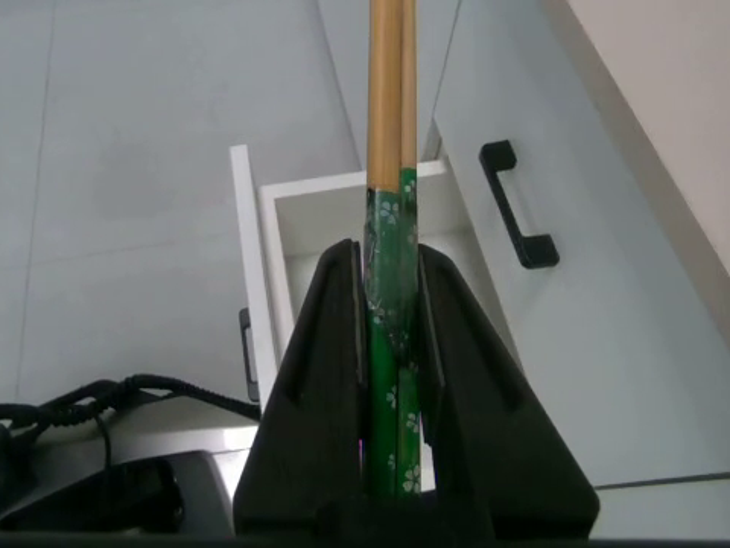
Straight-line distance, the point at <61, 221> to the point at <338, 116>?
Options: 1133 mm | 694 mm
694 mm
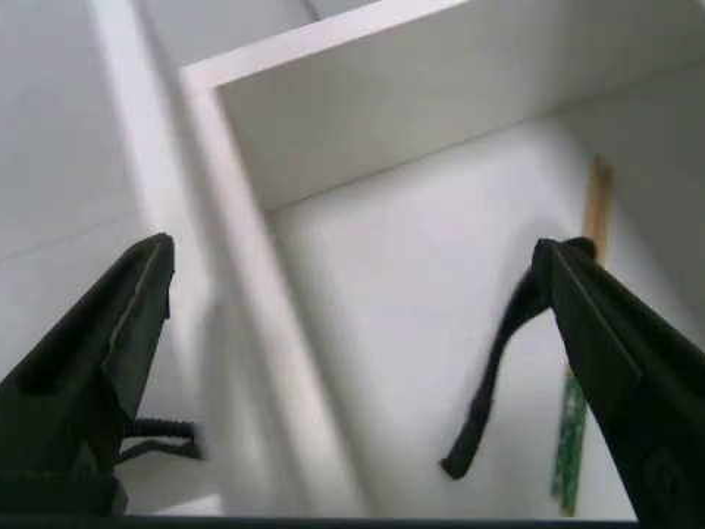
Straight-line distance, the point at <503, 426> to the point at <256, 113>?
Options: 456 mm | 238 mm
238 mm
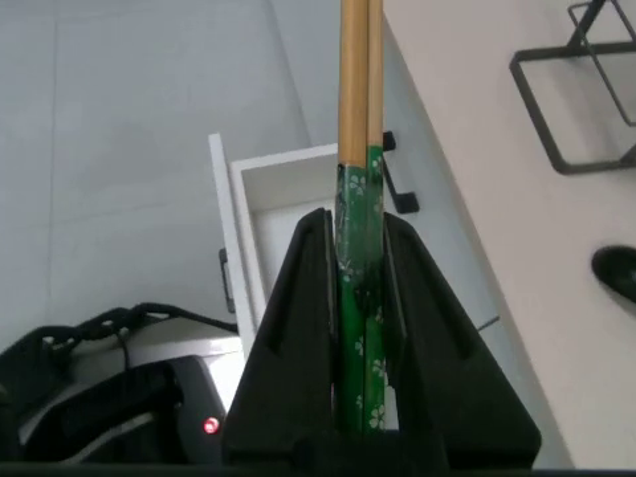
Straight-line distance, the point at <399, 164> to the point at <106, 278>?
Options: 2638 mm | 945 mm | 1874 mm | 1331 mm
945 mm
